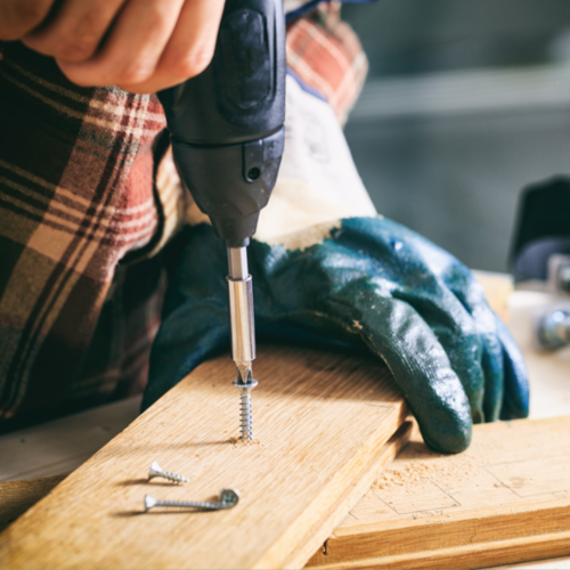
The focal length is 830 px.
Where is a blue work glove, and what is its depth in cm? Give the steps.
Position in the image: (356, 310)
Edge pixels: (171, 276), (520, 355)
Size in the image = sqrt((520 - 171)^2 + (355 - 276)^2) = 358 px
Physical size: about 17.5 cm
Depth = focal length * physical size / size in the image = 830 * 17.5 / 358 = 40.6 cm
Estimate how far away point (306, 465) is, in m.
0.332
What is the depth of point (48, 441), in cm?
43.0
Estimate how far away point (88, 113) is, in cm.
36.6
